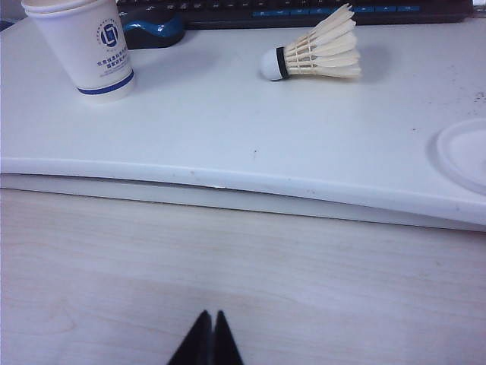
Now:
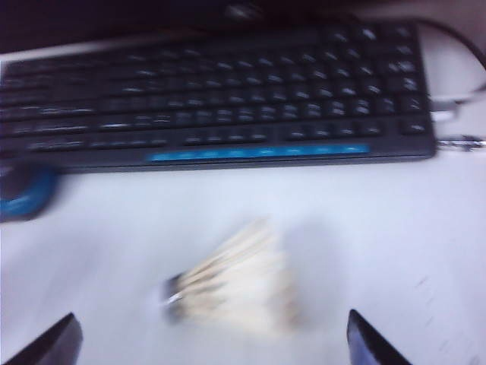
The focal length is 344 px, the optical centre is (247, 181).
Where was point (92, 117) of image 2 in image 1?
out of view
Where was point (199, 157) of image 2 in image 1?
[292, 13]
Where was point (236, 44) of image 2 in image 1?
out of view
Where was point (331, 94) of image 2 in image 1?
out of view
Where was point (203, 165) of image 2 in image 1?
[293, 21]
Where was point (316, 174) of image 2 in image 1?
[379, 29]
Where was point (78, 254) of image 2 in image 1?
[203, 60]
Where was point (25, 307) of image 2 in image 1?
[168, 78]
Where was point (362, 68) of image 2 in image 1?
out of view
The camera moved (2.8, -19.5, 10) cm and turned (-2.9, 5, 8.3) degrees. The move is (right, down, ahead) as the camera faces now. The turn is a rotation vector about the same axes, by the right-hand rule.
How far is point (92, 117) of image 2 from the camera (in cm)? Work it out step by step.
In image 1: out of view, so can't triangulate
Depth by eye: about 33.0 cm
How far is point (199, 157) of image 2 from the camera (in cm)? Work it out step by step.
In image 1: (292, 13)
Lens distortion: small
Without the rotation = (292, 13) rotated by (2.9, -5, -8.3) degrees = (236, -11)
Disparity in y = -11 - 157 = -168 px
Pixels from centre = -11 - 181 = -192 px
Depth = (focal length * move down - pixels from centre * move ahead) / disparity = (344 * (-19.5) - (-192) * 10) / (-168) = (-6708 - (-1920)) / (-168) = -4788 / (-168) = 28.5 cm
